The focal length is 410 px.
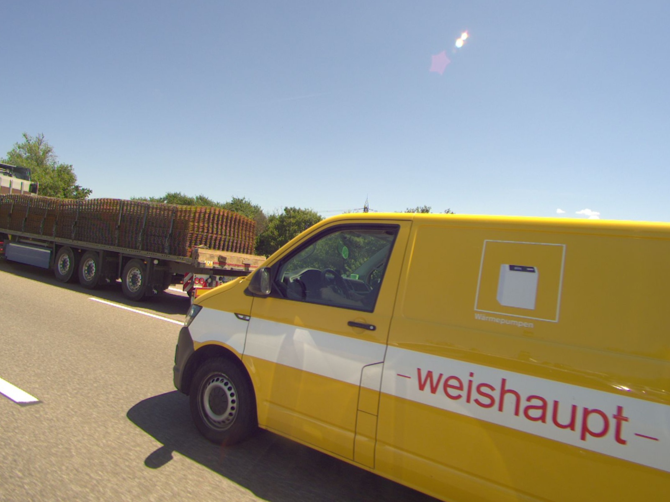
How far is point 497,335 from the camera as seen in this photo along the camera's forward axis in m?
2.24

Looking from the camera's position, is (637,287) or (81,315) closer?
(637,287)

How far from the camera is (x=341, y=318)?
273 centimetres

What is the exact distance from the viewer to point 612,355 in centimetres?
202

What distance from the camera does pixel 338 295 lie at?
3.10 m

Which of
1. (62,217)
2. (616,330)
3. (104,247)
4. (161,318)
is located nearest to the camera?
(616,330)

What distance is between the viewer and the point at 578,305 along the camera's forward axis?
85.0 inches

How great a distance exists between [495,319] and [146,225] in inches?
377

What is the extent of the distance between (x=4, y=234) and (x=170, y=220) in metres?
8.85

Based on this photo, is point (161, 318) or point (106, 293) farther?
point (106, 293)

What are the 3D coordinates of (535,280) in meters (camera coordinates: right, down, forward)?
(1.09, 0.16, 2.28)

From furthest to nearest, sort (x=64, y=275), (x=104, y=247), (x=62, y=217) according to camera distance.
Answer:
(x=64, y=275)
(x=62, y=217)
(x=104, y=247)

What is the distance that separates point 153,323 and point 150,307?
2083 mm

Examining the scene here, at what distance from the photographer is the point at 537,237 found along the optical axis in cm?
233

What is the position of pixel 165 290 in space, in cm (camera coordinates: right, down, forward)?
(-397, 89, 954)

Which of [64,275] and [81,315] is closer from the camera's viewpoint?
[81,315]

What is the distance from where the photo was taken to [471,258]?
386 cm

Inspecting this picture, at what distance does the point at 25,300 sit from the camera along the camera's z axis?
27.2 ft

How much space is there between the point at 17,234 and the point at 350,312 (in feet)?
48.4

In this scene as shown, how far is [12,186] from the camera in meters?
16.4

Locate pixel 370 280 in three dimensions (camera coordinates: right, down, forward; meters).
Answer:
(0.23, 0.18, 2.68)

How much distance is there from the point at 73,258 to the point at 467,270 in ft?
38.1

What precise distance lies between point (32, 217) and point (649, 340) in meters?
15.8
